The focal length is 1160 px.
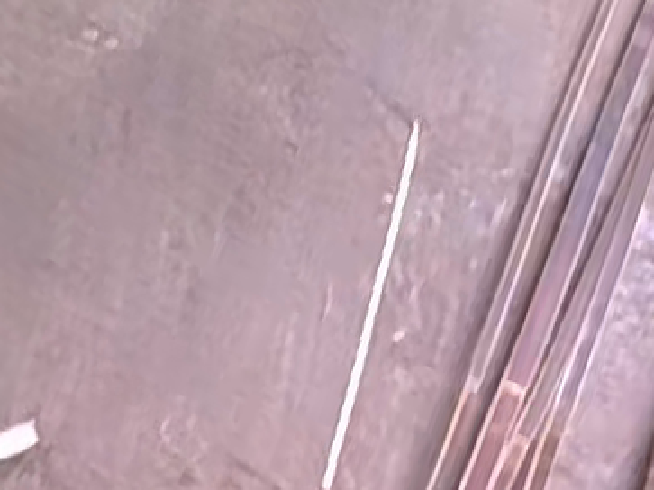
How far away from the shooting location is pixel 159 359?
0.721 meters

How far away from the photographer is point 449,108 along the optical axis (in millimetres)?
803

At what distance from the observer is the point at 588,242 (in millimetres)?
698

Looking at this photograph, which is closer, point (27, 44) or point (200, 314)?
point (200, 314)

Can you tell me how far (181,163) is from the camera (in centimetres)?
79.4

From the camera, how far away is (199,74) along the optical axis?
0.832m

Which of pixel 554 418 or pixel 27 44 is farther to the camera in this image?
pixel 27 44

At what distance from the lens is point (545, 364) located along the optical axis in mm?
649

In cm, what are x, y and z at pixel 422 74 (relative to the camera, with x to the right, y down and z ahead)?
(6.8, -12.1, 81.8)

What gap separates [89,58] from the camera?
2.748 ft

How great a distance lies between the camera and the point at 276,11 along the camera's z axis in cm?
85.0

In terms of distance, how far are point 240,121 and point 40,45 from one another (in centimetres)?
16.3

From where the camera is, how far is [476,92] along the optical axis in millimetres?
809

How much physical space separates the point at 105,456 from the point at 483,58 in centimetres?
37.8

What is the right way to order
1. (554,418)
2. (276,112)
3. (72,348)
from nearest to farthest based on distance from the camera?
(554,418) < (72,348) < (276,112)

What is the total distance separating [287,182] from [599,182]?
8.09 inches

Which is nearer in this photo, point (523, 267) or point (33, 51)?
point (523, 267)

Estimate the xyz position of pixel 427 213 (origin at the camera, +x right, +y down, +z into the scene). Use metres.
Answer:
(0.067, -0.021, 0.766)

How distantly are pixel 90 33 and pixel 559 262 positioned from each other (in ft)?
1.259

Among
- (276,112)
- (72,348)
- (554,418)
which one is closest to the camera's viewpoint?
(554,418)

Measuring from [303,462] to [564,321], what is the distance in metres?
0.172

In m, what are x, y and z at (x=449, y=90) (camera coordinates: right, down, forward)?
(0.086, -0.109, 0.812)

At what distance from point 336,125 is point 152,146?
0.421ft
